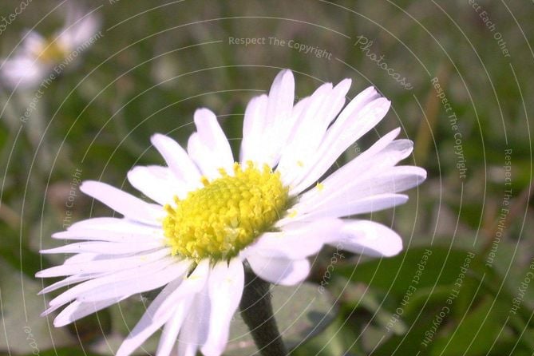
Of pixel (x=411, y=218) and the yellow disc floret at pixel (x=225, y=213), the shallower in depth is the yellow disc floret at pixel (x=225, y=213).
The daisy flower at pixel (x=235, y=217) sits 0.06 m from the camera.
The distance from pixel (x=507, y=259) to the daisy flower at pixel (x=235, y=217) is 0.03 m.
Measured from the camera, the white petal at pixel (x=122, y=283) is 0.06 m away.
Straight-line distance, the white petal at pixel (x=122, y=283) to pixel (x=411, y=218): 0.04 m.
From the lens, pixel (x=257, y=310) is about 0.06 m away.
